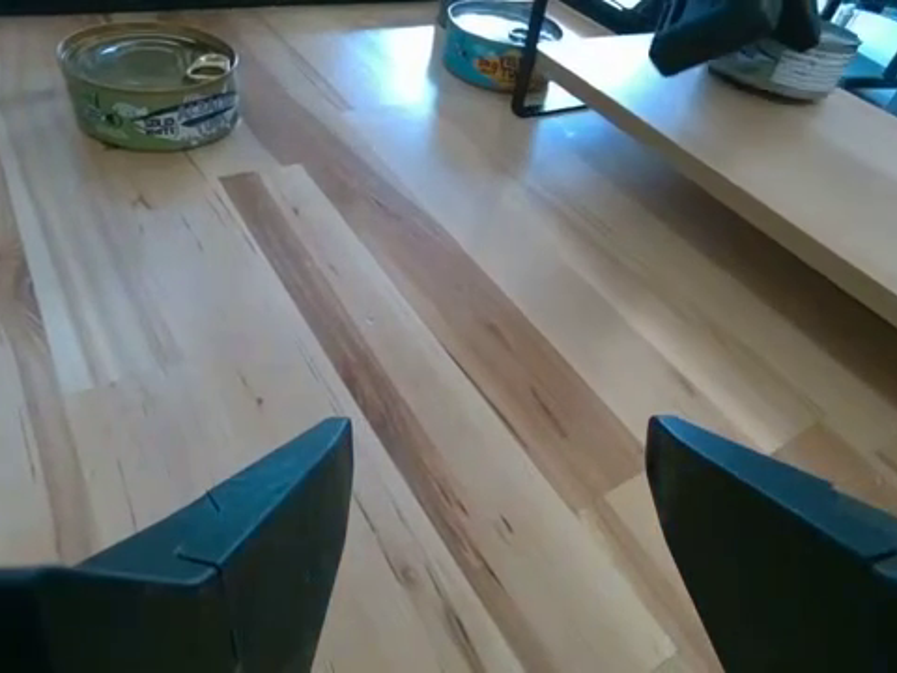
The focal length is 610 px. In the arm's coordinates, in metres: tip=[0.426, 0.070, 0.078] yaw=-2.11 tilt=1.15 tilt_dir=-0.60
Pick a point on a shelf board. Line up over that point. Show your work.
Shelf board: pixel (832, 169)
Where the gripper would land: (448, 622)
Error right in the image ≈ 0.202 m
Error up in the image ≈ 0.228 m
Image right, in the arm's axes = (cos(yaw), sin(yaw)) = (cos(-2.11), sin(-2.11)) = (-0.513, -0.858)
Image up, in the arm's axes = (-sin(yaw), cos(yaw)) = (0.858, -0.513)
Move = error right · image right + error up · image up = 0.202 · (-0.513, -0.858) + 0.228 · (0.858, -0.513) = (0.092, -0.290) m
Target = tip + move = (0.426, 0.070) + (0.092, -0.290) = (0.518, -0.220) m
Length of the move = √(0.092² + (-0.290)²) = 0.304 m
Lined up already (within 0.02 m)? 0.304 ≥ 0.02, so no
